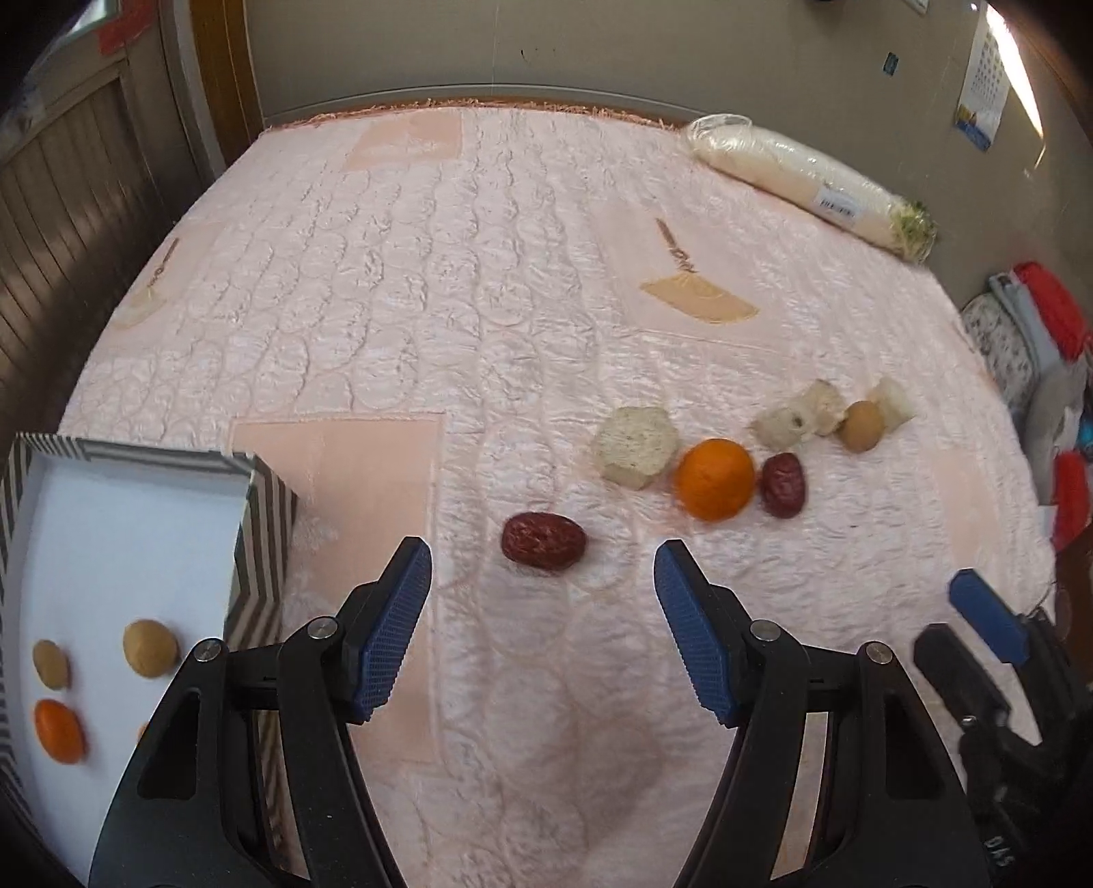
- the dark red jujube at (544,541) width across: 20 millimeters.
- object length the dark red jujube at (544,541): 29 millimeters.
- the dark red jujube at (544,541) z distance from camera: 133 millimeters.
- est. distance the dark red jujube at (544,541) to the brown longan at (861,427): 171 millimeters.
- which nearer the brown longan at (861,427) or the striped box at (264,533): The striped box.
